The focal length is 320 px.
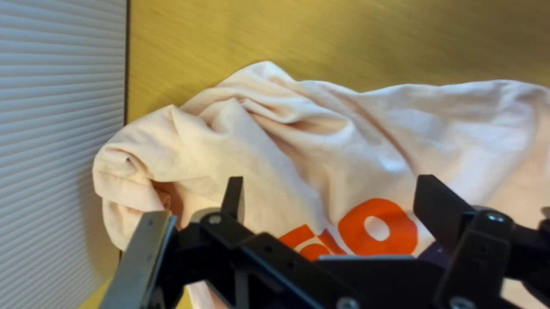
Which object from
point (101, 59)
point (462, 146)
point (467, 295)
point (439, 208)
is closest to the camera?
point (467, 295)

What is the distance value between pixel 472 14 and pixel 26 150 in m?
0.281

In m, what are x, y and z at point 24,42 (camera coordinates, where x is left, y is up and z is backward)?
(0.139, 0.063, -0.175)

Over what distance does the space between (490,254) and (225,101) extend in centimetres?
18.0

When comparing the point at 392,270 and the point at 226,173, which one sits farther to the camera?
the point at 226,173

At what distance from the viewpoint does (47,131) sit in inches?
7.96

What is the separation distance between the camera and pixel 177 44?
0.821 ft

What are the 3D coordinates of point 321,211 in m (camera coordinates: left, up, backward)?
(-0.034, -0.041, -0.232)

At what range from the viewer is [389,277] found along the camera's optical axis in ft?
0.293

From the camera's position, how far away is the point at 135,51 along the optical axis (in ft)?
0.861

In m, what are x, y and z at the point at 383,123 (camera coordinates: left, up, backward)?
(-0.075, 0.023, -0.219)

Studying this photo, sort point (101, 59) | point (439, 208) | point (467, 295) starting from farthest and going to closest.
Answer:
point (101, 59) → point (439, 208) → point (467, 295)

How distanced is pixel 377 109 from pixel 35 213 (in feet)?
0.786

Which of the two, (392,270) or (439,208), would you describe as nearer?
(392,270)

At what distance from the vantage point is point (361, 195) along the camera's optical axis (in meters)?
0.225

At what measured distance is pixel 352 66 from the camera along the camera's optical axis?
0.216m

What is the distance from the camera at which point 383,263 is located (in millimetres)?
96

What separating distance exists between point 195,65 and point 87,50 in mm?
74

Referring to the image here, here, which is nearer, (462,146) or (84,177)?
(462,146)

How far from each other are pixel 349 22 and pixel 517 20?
0.315ft

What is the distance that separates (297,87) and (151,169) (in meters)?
0.121

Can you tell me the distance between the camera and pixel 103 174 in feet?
0.798

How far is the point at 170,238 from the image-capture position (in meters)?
0.104
